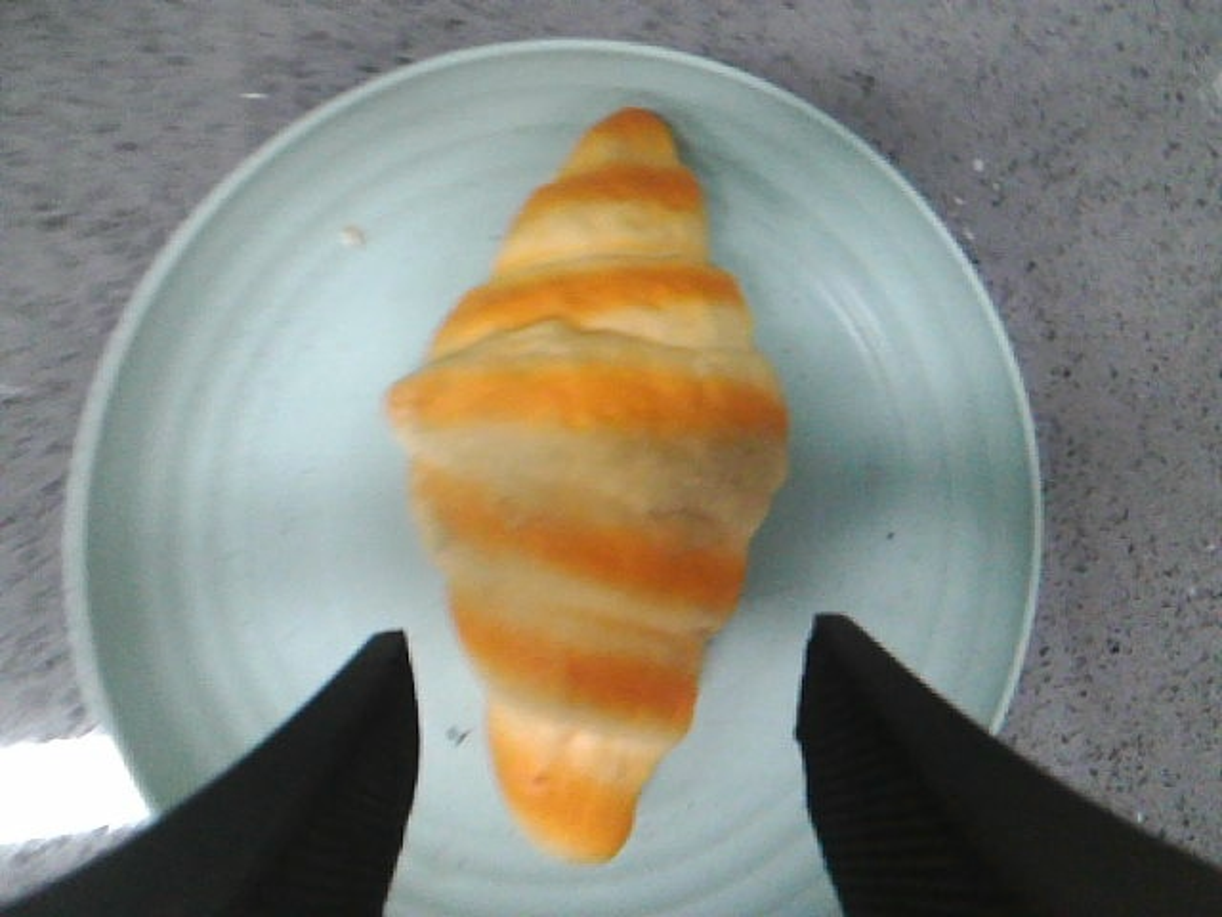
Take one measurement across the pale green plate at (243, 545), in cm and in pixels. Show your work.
Actual size ≈ 20.4 cm
Edge pixels: (71, 478), (1035, 478)
Size in the image = 1035 − 71 = 964 px
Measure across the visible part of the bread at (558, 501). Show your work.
Actual size ≈ 7.8 cm
Edge pixels: (428, 542), (786, 431)
Size in the image = √((786 − 428)² + (542 − 431)²) = 375 px
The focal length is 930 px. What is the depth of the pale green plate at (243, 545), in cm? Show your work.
Distance from the camera = focal length × actual size ÷ size in the image = 930 × 20.4 ÷ 964 = 19.7 cm
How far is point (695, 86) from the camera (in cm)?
21.3
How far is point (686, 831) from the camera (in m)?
0.22
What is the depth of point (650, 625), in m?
0.19
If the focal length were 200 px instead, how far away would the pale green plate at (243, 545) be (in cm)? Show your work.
Distance from the camera = focal length × actual size ÷ size in the image = 200 × 20.4 ÷ 964 = 4.2 cm
